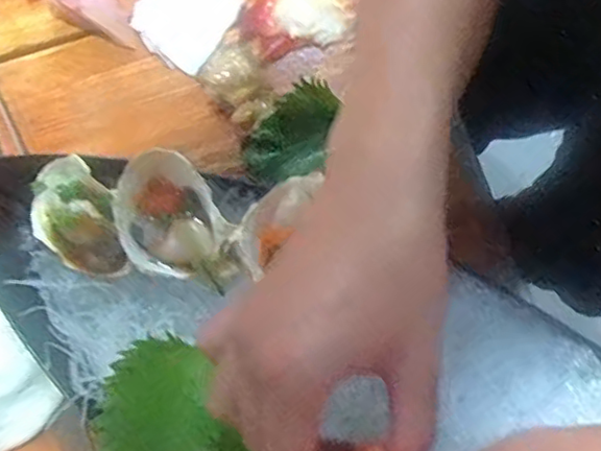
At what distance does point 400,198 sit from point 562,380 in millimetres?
174

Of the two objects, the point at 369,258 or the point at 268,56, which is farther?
the point at 268,56

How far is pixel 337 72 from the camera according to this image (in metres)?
0.451

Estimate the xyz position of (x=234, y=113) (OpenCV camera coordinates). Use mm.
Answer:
(-44, -74, 434)

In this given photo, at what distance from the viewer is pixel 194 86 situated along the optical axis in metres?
0.451

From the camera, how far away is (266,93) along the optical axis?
436 millimetres

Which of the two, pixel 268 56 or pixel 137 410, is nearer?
pixel 137 410

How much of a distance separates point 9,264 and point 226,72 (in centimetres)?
18.4

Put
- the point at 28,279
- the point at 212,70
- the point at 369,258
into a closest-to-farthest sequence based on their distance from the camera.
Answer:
the point at 369,258 → the point at 28,279 → the point at 212,70

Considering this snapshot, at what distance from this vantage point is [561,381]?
350 mm

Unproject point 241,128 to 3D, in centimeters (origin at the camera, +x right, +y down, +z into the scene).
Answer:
(-3.9, -6.4, 43.6)

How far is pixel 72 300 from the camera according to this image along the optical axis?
1.189 ft

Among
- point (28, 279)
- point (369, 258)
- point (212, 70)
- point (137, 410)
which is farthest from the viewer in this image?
point (212, 70)

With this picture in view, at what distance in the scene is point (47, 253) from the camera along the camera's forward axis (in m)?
0.368

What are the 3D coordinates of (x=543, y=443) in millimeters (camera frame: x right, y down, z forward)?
(79, 71, 213)

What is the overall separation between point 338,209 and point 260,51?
0.223 meters

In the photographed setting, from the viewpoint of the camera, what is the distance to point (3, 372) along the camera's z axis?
1.268 feet

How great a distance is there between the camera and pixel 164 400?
319 mm

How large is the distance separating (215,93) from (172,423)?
0.217 m

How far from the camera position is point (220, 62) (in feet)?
1.475

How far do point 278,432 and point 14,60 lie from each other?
13.52 inches

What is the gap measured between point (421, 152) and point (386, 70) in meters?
0.038

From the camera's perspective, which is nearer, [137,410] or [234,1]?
[137,410]
